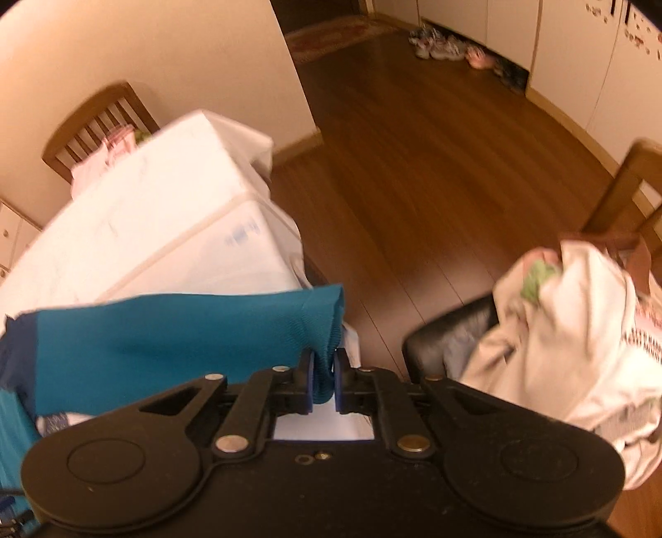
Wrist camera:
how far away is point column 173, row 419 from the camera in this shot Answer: Approximately 60 mm.
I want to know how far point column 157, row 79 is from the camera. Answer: That's 780 mm.
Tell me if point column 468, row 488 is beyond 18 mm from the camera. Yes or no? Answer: yes
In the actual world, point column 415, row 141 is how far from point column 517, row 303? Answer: Straight line: 1126 mm.
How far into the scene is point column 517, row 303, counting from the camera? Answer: Around 385 mm.
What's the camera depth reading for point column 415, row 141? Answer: Maybe 1270 mm.
